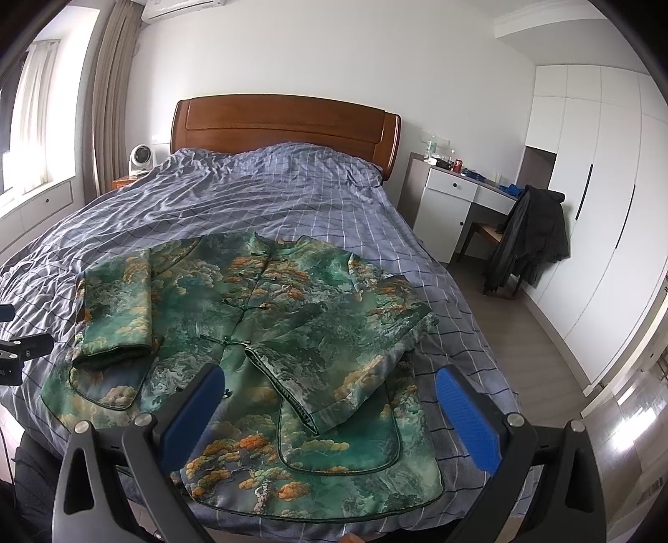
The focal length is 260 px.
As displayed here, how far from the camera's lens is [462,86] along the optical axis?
4.820 ft

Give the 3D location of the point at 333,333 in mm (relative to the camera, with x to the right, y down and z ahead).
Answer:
(8, 66, 379)

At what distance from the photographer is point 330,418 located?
0.26 meters

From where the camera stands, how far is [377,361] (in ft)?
1.04

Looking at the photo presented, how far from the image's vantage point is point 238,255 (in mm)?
575

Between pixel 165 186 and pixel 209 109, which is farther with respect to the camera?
pixel 209 109

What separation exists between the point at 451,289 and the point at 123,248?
2.972ft

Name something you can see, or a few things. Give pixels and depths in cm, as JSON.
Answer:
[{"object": "white desk", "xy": [451, 196], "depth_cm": 161.4}, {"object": "green jacket", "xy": [259, 330], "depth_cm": 38.3}, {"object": "wooden headboard", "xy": [284, 121], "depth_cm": 162.7}, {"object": "dark coat", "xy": [526, 238], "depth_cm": 135.2}]

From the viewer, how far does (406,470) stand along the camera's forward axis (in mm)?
219

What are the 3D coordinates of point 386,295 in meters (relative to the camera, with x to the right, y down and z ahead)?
(0.099, 0.013, 0.434)

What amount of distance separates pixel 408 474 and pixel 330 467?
8.7 cm

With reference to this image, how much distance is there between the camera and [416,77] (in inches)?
58.19

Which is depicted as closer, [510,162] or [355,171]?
[355,171]

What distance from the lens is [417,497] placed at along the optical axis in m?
0.19

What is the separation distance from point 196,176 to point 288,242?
42.69 inches

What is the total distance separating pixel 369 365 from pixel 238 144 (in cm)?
196.7

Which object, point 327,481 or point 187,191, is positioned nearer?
point 327,481

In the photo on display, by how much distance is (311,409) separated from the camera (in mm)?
258
